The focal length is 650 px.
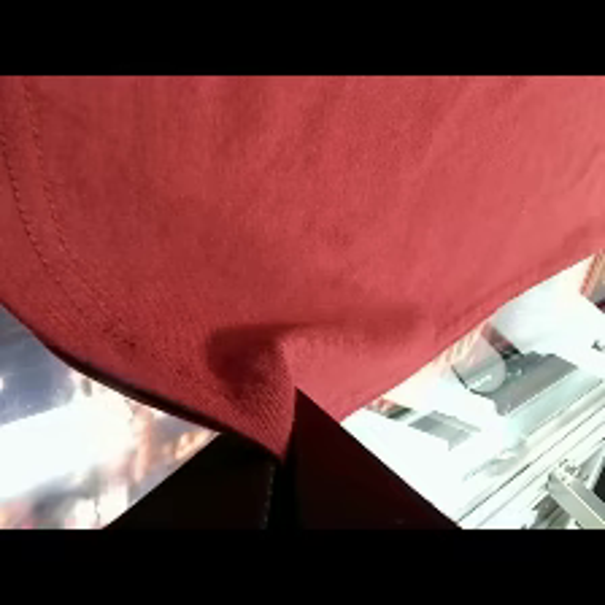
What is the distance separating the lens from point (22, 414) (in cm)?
18.6

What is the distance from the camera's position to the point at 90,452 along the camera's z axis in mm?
208

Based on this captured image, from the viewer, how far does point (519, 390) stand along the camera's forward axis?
415 millimetres

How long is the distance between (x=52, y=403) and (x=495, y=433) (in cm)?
30.9

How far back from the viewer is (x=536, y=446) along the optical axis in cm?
49.0

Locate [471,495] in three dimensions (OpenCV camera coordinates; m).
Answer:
(0.128, 0.124, 0.440)

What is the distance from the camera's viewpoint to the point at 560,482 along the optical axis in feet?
1.718

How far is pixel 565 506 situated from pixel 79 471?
1.416 feet

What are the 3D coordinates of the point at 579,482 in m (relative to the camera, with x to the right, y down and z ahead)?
(0.239, 0.136, 0.522)

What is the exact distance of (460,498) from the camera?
0.428 meters

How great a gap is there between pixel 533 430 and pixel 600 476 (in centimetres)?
24.7

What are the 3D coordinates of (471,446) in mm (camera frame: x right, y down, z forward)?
(116, 82, 399)

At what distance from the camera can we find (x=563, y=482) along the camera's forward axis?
0.523 meters

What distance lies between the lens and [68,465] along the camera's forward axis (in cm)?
20.5

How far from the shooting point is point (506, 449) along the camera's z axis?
0.445 m
